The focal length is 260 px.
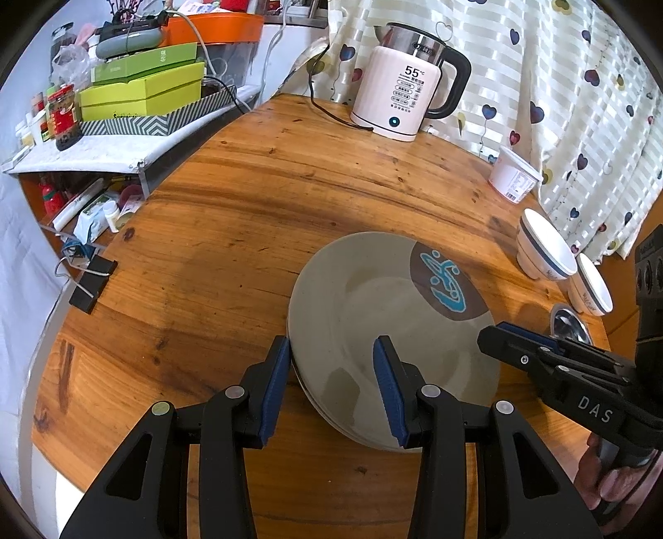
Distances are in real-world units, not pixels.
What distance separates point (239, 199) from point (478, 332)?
0.771 feet

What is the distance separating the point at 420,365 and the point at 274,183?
0.221 m

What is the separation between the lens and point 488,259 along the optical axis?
0.264 m

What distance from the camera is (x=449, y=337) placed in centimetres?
15.8

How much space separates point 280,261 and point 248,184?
109 millimetres

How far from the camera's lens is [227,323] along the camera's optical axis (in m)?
0.155

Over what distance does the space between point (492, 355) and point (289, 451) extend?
0.135m

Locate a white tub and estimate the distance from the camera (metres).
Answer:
[511, 174], 0.380 metres

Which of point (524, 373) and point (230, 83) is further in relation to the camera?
point (230, 83)

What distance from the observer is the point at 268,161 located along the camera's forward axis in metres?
0.277

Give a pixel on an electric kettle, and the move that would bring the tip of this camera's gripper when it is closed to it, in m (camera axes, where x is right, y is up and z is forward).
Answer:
[406,99], offset (0.140, 0.358, 0.232)

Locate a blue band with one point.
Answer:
(543, 248)

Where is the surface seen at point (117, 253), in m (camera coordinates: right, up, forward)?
(-0.180, 0.021, 0.160)

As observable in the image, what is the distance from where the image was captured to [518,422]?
0.052 metres

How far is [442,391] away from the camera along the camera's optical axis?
73 millimetres

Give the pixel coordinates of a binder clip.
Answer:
(89, 285)

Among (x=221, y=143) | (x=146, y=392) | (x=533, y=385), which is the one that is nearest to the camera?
(x=146, y=392)

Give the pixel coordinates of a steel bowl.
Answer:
(570, 326)

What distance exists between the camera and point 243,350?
14.7 centimetres

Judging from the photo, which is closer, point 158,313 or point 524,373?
point 158,313

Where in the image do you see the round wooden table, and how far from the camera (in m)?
(248, 216), 0.215 m

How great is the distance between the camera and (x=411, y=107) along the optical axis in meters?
0.376

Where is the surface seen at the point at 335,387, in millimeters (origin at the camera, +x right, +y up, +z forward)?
(3, -52, 114)
